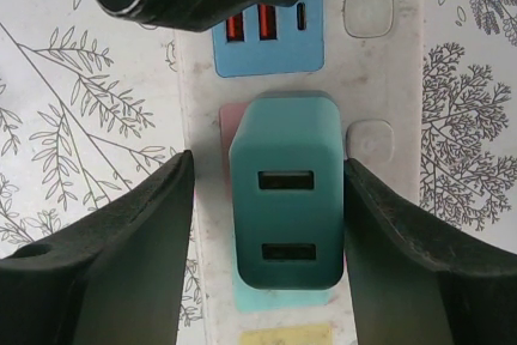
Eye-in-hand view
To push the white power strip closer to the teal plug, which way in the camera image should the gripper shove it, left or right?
Left.

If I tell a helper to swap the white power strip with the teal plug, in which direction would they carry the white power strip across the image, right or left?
Left.

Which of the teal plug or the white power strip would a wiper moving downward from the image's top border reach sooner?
The white power strip.

